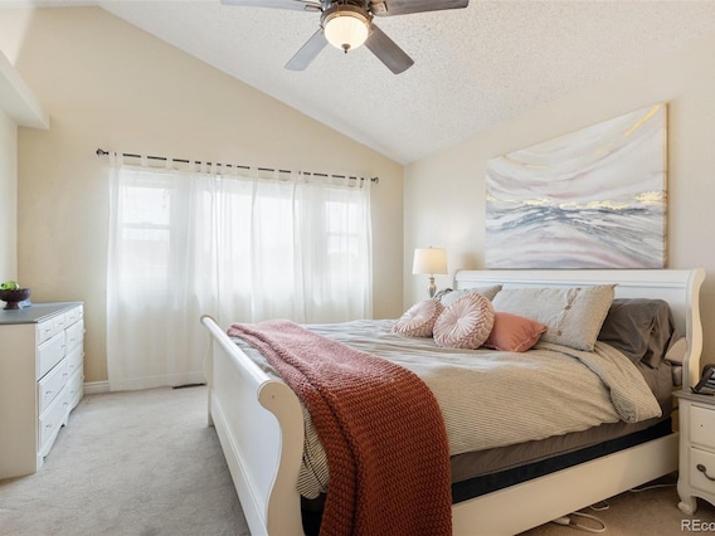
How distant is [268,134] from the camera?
413cm

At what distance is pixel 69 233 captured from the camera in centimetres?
344

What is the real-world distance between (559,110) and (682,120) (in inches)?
32.6

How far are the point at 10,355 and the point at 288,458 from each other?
6.40 feet

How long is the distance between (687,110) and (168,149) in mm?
4035

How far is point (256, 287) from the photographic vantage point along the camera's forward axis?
156 inches

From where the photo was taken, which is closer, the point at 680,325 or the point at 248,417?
the point at 248,417

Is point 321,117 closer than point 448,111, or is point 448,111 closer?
point 448,111

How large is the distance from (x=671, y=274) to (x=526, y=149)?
143cm

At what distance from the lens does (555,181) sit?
2.83m

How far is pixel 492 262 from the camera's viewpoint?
336cm

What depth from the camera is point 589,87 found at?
265 centimetres

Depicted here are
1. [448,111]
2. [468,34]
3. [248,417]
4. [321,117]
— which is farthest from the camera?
[321,117]

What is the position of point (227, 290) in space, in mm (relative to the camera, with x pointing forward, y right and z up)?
(3884, -1315, -223)

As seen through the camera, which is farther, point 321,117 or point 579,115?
point 321,117

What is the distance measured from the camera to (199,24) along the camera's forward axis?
3383mm

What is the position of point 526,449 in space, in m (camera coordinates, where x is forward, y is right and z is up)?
(1.50, 0.67, -0.72)

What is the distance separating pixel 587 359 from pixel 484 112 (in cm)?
229

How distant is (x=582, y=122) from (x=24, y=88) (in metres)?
4.02

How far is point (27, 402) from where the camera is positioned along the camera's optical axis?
2.12 meters

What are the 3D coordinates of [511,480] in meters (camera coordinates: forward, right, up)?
(1.50, 0.61, -0.83)

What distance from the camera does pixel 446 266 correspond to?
3.63m

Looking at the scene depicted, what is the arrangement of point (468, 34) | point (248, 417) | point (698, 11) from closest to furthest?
point (248, 417), point (698, 11), point (468, 34)
